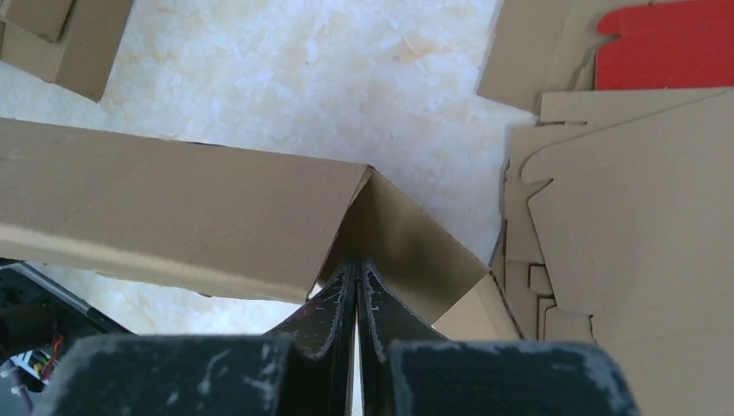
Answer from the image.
What is the distance between the camera and the point at (277, 395)? [centimetres] 3.0 cm
The point at (126, 68) vs the point at (42, 19), which is nearer the lens? The point at (42, 19)
Is the point at (433, 185) located more distant from the camera compared to the point at (423, 291)? Yes
Report the depth value at the point at (672, 283). [centimetres] 32.8 cm
